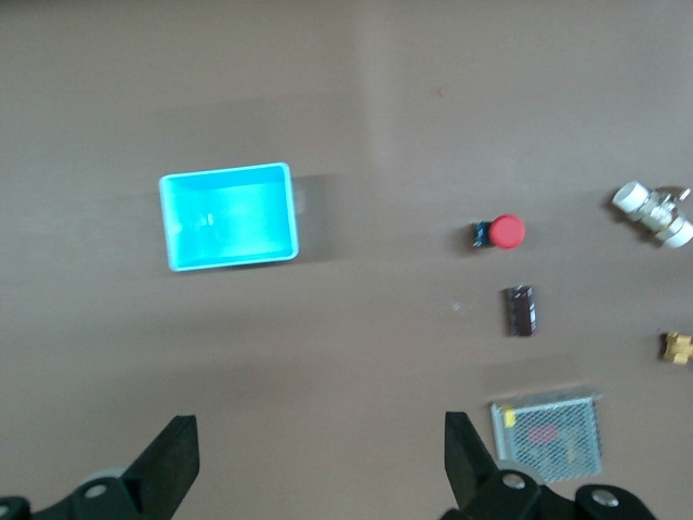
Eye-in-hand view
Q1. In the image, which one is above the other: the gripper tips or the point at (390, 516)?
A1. the gripper tips

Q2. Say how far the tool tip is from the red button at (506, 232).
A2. 36.5 centimeters

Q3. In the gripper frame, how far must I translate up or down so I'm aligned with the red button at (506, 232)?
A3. 7.1 centimeters up

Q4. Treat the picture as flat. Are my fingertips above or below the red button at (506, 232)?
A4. below

